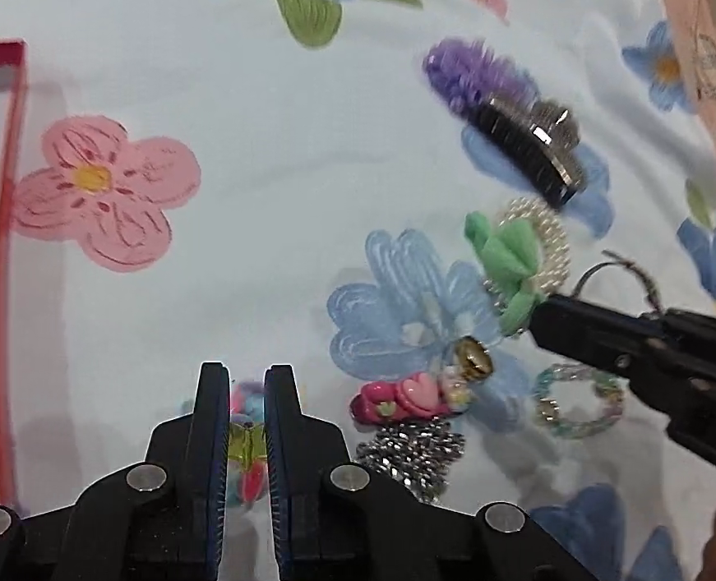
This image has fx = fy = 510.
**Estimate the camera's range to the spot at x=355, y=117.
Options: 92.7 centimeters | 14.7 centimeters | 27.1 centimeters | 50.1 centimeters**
27.1 centimeters

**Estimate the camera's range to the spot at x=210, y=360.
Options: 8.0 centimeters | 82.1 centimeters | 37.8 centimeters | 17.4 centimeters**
17.4 centimeters

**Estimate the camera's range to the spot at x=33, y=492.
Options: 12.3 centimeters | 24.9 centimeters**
12.3 centimeters

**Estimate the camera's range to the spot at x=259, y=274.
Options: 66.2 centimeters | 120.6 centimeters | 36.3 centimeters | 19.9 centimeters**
19.9 centimeters

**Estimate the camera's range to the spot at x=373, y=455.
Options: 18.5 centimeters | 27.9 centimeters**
18.5 centimeters

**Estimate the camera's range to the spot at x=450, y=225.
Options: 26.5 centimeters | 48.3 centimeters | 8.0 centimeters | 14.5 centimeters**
26.5 centimeters

